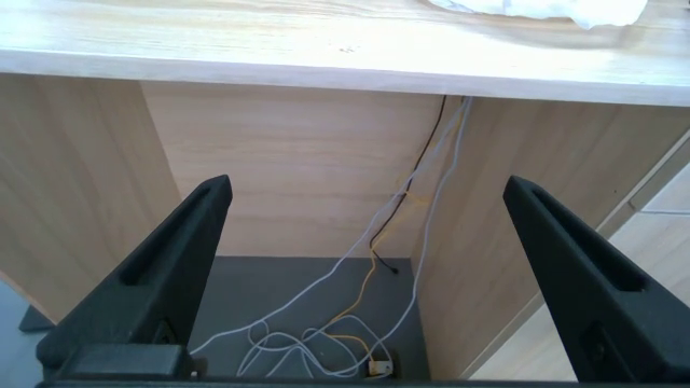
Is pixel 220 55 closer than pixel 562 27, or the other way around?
pixel 220 55

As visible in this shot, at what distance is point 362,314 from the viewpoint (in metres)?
1.108

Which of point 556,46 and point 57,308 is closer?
point 556,46

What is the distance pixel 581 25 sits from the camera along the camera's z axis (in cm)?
31.2

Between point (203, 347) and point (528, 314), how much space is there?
0.869m

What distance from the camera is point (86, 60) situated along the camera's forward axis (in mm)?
275

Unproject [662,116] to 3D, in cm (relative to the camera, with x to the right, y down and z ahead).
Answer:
(33.1, -8.6, 36.6)

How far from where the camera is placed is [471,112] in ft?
2.560

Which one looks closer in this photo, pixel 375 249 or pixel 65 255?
pixel 65 255

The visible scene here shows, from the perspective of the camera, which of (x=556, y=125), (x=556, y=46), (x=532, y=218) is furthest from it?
(x=556, y=125)

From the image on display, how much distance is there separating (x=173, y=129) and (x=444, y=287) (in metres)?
0.784

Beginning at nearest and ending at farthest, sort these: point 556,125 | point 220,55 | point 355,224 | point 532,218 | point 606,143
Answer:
1. point 532,218
2. point 220,55
3. point 606,143
4. point 556,125
5. point 355,224

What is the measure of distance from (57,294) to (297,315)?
660 millimetres

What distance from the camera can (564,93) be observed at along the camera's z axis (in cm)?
31.1

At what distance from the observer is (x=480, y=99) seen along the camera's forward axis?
29.20 inches

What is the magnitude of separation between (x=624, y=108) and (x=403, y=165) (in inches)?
21.86

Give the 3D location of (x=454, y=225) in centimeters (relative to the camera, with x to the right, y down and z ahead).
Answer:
(27.2, 6.4, 87.2)

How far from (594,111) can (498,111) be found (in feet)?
0.768

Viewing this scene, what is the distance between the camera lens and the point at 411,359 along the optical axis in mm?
1048

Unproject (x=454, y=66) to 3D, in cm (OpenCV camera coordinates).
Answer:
(9.2, -11.1, 29.4)

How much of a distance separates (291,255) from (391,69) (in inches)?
39.28

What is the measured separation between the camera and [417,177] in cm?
96.2

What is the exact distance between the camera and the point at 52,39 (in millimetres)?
277
